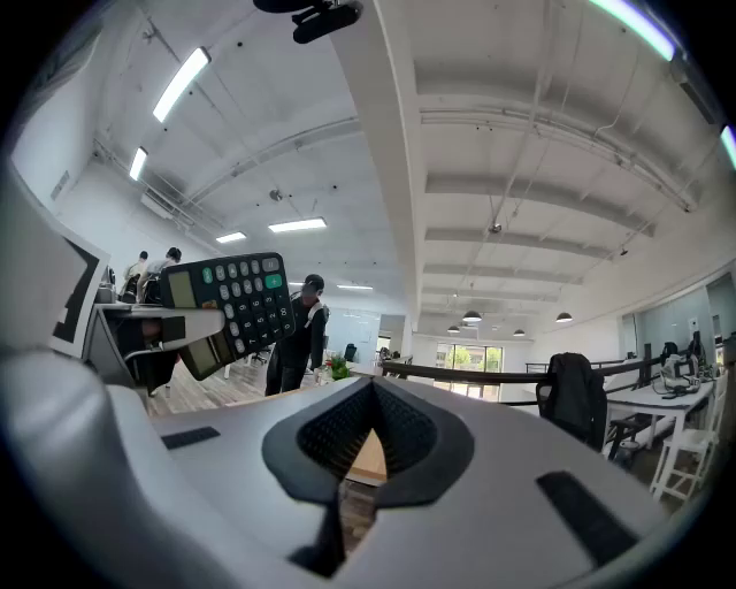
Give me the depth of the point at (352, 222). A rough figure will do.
approximately 4.1 m
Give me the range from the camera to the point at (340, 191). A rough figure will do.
approximately 3.2 m
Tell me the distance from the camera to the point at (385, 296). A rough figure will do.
approximately 7.1 m
